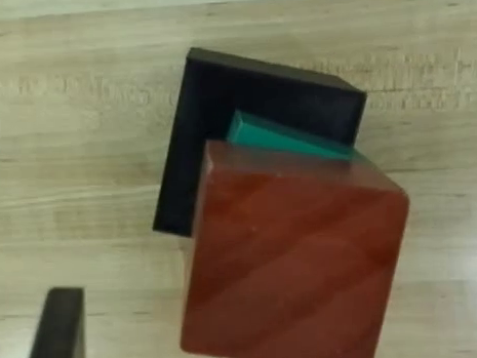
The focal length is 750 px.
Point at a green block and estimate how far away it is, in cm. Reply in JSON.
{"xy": [255, 133], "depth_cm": 23.2}
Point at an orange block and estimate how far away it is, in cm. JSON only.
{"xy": [301, 215], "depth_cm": 18.3}
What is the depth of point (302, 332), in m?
0.190
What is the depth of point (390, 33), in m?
0.324
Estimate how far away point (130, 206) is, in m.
0.356
